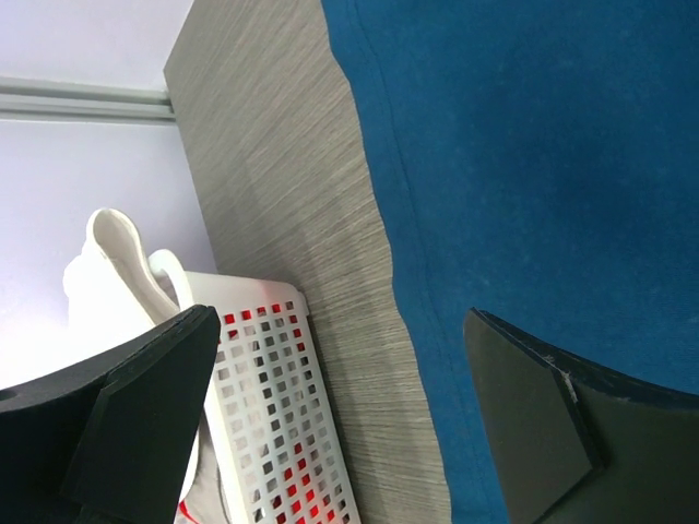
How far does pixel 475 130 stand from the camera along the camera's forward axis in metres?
0.205

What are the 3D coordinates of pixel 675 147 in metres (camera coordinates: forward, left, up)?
(0.148, -0.114, 0.041)

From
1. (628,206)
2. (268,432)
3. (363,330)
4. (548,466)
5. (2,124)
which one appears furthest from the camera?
(2,124)

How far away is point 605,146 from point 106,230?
27.5 centimetres

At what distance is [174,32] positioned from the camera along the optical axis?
431 mm

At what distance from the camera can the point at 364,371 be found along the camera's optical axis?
30.1 cm

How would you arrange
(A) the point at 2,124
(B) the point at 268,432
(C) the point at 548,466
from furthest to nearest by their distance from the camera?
(A) the point at 2,124 > (B) the point at 268,432 > (C) the point at 548,466

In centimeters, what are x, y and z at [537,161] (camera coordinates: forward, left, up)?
(18.6, -8.2, 4.5)

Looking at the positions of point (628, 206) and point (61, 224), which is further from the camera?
point (61, 224)

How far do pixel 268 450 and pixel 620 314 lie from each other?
0.684ft

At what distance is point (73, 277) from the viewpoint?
354 mm

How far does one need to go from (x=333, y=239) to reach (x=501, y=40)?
161 millimetres

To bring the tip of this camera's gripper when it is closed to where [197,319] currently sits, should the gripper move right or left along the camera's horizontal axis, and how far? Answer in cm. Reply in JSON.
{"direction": "left", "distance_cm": 4.3}

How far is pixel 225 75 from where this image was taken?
0.376 meters

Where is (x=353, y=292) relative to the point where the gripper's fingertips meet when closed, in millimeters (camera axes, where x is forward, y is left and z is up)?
(146, -5, -1)

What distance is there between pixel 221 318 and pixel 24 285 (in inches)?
10.87

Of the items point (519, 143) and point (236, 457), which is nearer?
point (519, 143)

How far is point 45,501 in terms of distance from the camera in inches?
2.64

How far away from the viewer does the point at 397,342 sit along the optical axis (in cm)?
27.2

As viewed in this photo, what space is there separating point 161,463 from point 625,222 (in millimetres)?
176

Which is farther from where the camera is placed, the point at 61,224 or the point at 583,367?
the point at 61,224

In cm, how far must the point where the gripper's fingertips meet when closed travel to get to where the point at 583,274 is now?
10.7

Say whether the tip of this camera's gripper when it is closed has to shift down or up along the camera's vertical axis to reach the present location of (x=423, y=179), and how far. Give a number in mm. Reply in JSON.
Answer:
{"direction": "up", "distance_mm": 64}

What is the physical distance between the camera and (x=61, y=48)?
1.341ft

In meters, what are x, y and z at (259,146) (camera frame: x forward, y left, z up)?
(0.354, 0.075, 0.097)

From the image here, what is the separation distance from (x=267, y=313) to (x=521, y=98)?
0.666ft

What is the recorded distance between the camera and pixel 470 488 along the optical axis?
0.242 metres
